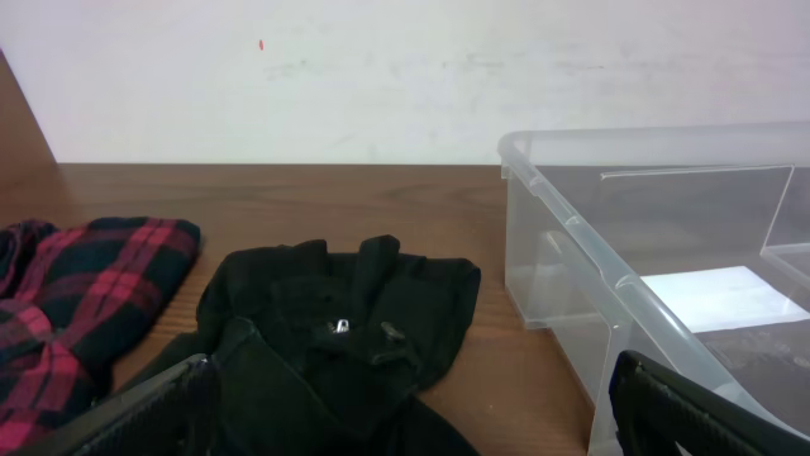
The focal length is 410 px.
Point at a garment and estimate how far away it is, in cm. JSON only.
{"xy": [322, 381], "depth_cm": 20.7}
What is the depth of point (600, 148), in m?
0.324
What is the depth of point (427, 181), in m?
0.558
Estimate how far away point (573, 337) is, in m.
0.277
